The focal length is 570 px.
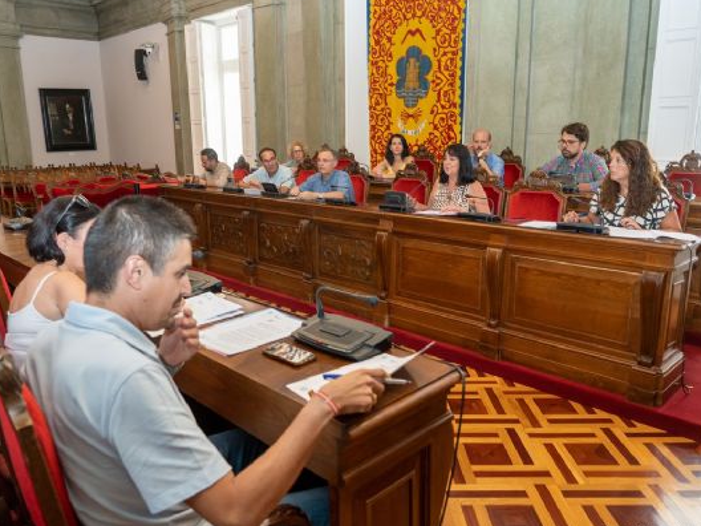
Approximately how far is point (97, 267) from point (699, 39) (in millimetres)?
5452

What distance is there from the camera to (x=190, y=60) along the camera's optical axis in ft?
32.2

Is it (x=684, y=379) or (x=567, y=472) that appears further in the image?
(x=684, y=379)

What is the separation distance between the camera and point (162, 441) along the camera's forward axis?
92cm

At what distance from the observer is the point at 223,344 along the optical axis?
5.21 ft

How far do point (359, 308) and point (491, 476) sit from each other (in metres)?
1.88

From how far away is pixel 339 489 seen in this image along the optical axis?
48.0 inches

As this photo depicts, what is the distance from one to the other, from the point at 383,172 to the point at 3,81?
8613 mm

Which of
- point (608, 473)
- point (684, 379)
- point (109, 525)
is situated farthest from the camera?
point (684, 379)

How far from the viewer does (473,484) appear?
2396 mm

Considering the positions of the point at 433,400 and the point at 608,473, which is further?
the point at 608,473

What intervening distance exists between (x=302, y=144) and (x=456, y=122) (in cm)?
227

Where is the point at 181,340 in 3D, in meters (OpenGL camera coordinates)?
(-0.40, -0.19, -1.34)

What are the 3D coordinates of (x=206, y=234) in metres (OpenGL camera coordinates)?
(-1.43, 0.28, -5.59)

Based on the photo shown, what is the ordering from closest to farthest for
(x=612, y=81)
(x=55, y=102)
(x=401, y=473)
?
1. (x=401, y=473)
2. (x=612, y=81)
3. (x=55, y=102)

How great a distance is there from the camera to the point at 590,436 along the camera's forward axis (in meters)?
2.77

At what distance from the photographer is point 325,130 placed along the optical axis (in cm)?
778

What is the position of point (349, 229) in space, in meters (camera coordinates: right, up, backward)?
(-0.01, 0.25, -4.12)

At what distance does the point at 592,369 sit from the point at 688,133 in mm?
3079

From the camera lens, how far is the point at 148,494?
0.92m

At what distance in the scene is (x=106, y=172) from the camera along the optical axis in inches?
406

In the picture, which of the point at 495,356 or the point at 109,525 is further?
the point at 495,356

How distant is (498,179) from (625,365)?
2067 mm
